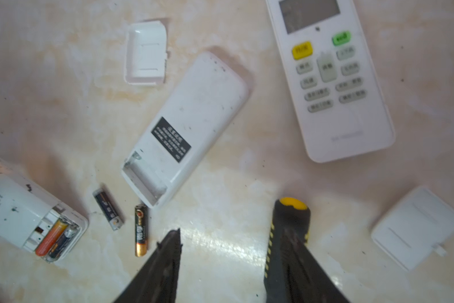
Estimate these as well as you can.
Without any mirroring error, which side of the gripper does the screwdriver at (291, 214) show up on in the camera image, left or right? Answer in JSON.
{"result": "right"}

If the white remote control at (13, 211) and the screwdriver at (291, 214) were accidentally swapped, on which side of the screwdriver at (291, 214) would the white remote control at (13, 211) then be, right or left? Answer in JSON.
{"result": "right"}

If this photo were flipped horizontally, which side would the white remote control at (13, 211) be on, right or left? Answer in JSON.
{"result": "right"}

